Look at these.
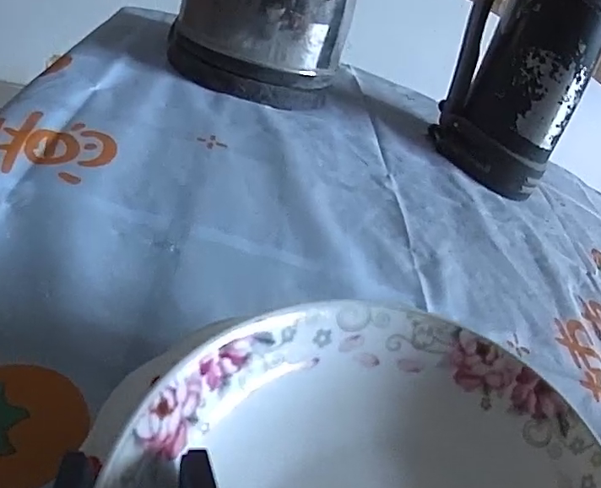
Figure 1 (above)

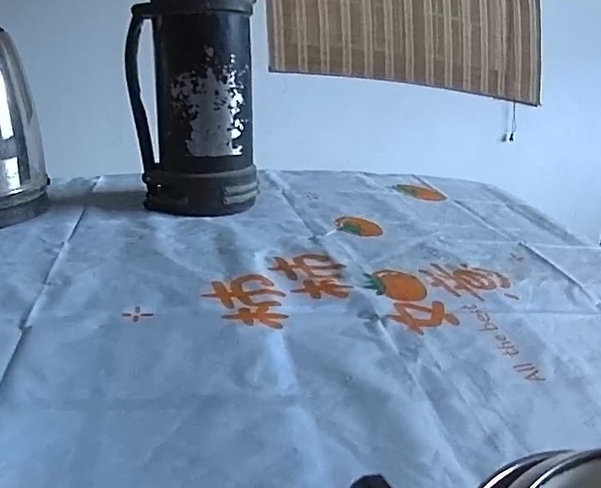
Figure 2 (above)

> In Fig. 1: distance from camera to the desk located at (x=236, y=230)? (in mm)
The camera is 287 millimeters from the desk located at (x=236, y=230).
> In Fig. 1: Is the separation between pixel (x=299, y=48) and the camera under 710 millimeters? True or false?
True
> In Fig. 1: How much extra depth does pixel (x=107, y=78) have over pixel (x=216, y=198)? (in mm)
My estimate is 87 millimeters.
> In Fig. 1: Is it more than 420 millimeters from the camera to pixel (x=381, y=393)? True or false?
False
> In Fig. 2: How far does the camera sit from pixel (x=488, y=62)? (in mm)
That's 1960 millimeters.
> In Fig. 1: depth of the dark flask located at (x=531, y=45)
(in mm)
Roughly 435 millimeters.
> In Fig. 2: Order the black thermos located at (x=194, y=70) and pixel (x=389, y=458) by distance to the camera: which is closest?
Pixel (x=389, y=458) is closer to the camera.
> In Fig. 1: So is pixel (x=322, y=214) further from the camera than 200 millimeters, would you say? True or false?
True
